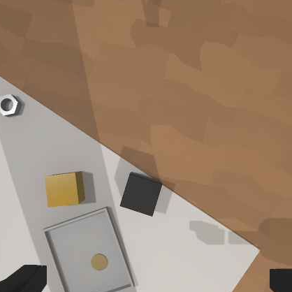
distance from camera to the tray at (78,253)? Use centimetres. 36.4 cm
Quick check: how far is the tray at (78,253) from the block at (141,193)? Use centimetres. 12.2 cm
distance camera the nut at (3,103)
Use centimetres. 36.7 cm
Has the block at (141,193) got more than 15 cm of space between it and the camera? yep
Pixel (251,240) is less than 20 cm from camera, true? nope
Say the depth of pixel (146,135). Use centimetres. 37.6 cm
